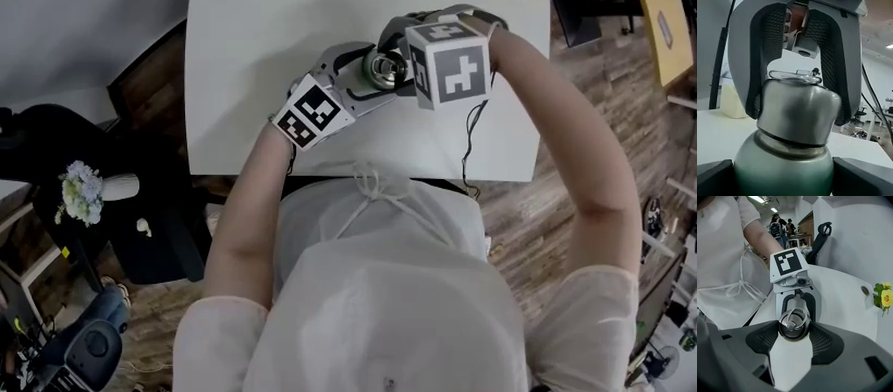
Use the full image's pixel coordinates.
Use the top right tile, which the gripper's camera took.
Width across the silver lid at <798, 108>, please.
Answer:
roughly 4.8 centimeters
